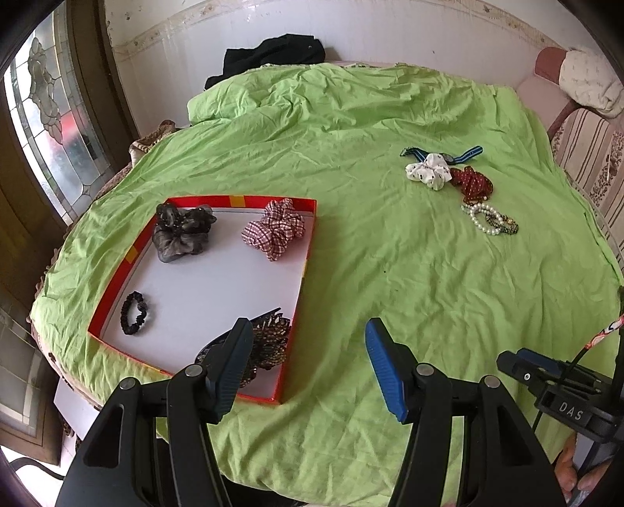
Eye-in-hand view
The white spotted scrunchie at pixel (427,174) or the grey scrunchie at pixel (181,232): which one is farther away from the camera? the white spotted scrunchie
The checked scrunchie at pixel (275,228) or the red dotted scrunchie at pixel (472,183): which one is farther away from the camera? the red dotted scrunchie
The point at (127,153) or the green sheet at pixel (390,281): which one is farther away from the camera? the point at (127,153)
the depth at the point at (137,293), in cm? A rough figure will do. 25 cm
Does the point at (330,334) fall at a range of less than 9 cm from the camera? no
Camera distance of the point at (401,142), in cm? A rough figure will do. 48 cm
